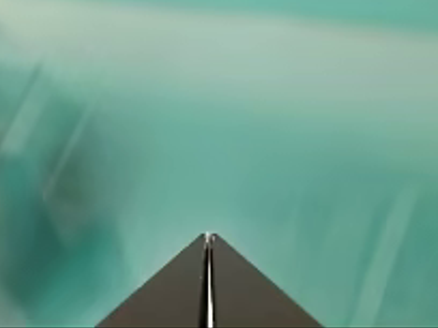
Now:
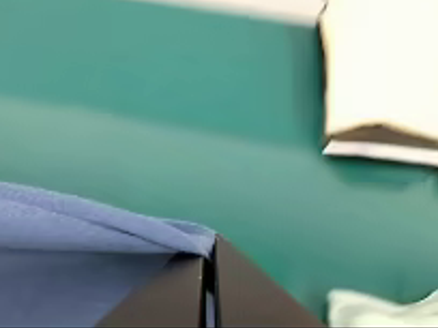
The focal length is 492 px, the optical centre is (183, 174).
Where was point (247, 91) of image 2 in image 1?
out of view
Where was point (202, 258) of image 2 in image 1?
on the gripper
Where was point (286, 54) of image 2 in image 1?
out of view
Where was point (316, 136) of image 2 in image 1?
out of view
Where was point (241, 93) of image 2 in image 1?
out of view
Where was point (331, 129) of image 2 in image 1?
out of view
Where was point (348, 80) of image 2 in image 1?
out of view
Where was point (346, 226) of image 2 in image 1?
out of view
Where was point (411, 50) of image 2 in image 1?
out of view
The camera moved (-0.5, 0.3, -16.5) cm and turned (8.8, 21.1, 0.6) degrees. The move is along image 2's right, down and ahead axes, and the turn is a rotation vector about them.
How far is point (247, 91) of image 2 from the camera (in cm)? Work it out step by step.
Match in image 1: out of view, so can't triangulate
Depth ≈ 80.9 cm
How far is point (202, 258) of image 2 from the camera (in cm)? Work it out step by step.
Match in image 1: it moves with the camera, so can't triangulate
Depth ≈ 14.5 cm
